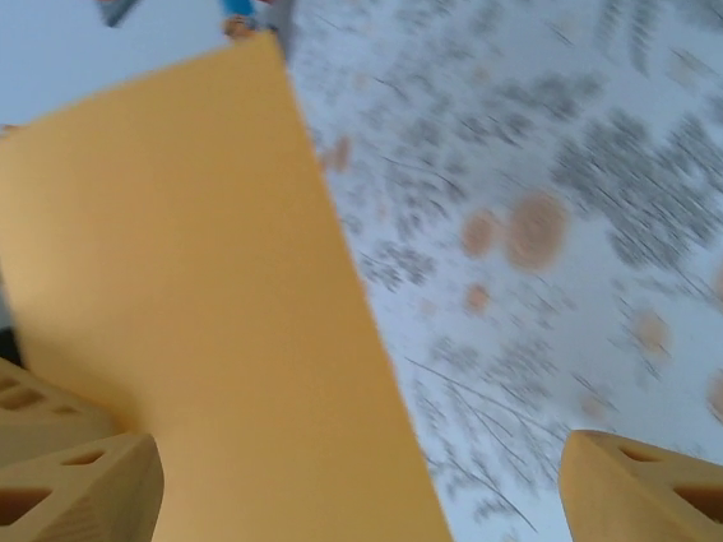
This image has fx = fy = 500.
> Pixel (422, 31) — depth?
A: 7.5 inches
B: 14.5 inches
C: 28.1 inches
D: 54.5 inches
B
> Estimate the camera's range to the paper at pixel (190, 325).
A: 5.4 inches
B: 17.6 inches
C: 9.8 inches
A
> If I drew a straight line from the paper at pixel (190, 325) to pixel (422, 31), how long would it be?
A: 6.0 inches
B: 12.4 inches
B
> How far is pixel (418, 244) from where the picture was taken?
A: 9.7 inches
B: 19.2 inches
C: 6.9 inches
D: 13.7 inches
D
> Is pixel (156, 176) or pixel (412, 216) the nearer one?
A: pixel (156, 176)
B: pixel (412, 216)
A
> What's the camera depth reading for pixel (691, 517)?
A: 2.5 inches
B: 1.5 inches
A
> What's the distance from my viewpoint to pixel (186, 338)?
A: 5.4 inches
B: 9.5 inches
A
